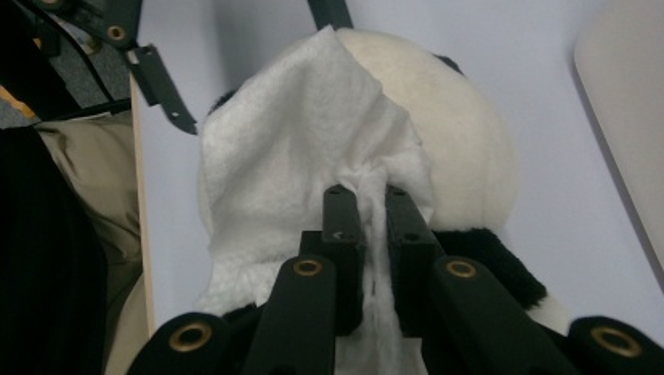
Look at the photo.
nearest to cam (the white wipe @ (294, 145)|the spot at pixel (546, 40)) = the white wipe @ (294, 145)
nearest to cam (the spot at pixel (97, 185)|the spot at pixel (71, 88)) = the spot at pixel (97, 185)
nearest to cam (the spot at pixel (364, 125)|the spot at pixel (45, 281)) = the spot at pixel (364, 125)
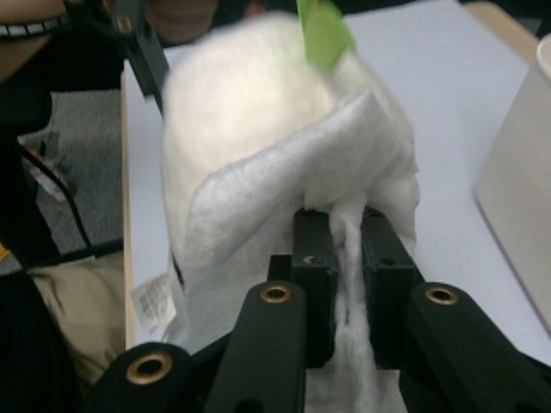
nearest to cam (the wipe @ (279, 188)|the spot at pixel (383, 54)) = the wipe @ (279, 188)
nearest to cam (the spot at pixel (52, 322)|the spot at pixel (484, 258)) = the spot at pixel (484, 258)
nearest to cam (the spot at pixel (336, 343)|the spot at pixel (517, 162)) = the spot at pixel (336, 343)
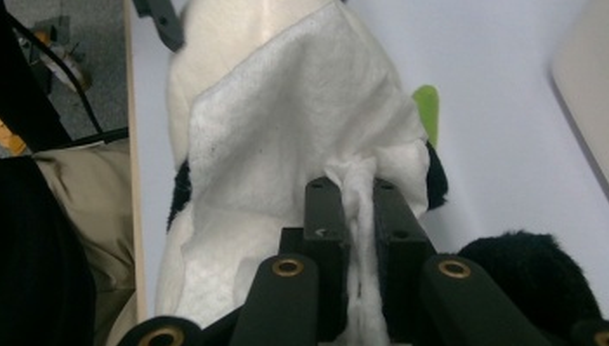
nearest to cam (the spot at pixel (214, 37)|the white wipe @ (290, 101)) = the white wipe @ (290, 101)
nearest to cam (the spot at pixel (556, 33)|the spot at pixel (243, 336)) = the spot at pixel (243, 336)
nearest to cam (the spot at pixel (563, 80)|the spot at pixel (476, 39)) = the spot at pixel (563, 80)
